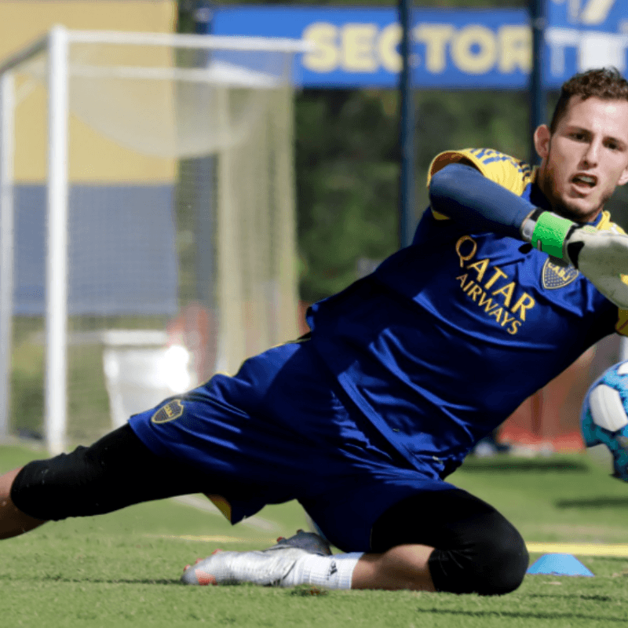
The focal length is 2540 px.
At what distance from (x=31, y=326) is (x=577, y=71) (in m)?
6.47

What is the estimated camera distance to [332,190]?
6303 cm

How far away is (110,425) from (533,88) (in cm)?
540

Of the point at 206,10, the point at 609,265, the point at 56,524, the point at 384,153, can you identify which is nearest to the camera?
the point at 609,265

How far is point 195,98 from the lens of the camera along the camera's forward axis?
2394 cm

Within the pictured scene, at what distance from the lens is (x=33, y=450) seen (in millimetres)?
21766

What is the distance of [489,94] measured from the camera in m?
65.7

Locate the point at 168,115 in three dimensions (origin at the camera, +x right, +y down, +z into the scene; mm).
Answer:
(-1351, -1847, 23609)

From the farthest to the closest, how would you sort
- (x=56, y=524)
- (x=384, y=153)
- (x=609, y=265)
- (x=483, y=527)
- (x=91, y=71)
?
(x=384, y=153)
(x=91, y=71)
(x=56, y=524)
(x=483, y=527)
(x=609, y=265)

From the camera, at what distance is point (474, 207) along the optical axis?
709 centimetres

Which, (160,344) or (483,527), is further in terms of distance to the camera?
(160,344)

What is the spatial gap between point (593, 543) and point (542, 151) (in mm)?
6181

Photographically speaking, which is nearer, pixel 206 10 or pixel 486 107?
pixel 206 10

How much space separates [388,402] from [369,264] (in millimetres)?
16254

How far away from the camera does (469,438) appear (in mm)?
8234

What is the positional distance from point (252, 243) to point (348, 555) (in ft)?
50.0

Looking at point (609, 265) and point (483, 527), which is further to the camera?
point (483, 527)

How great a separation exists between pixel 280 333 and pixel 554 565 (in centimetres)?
1228

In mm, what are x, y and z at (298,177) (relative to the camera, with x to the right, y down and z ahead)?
(-379, -3373, 63000)

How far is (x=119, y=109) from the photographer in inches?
912

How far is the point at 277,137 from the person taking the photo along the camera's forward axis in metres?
23.7

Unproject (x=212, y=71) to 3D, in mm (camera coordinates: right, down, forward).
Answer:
(-937, -2240, 23453)

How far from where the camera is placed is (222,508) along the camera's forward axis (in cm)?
858
